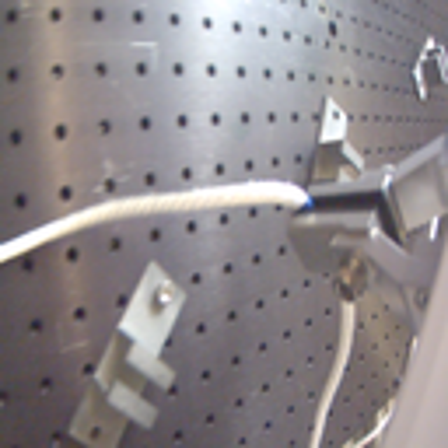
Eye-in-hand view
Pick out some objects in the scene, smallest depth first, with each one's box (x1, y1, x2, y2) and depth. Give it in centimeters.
- metal bracket: [70, 262, 186, 448]; 16.4 cm
- metal bracket: [312, 98, 364, 182]; 27.1 cm
- metal bracket: [413, 35, 448, 102]; 40.8 cm

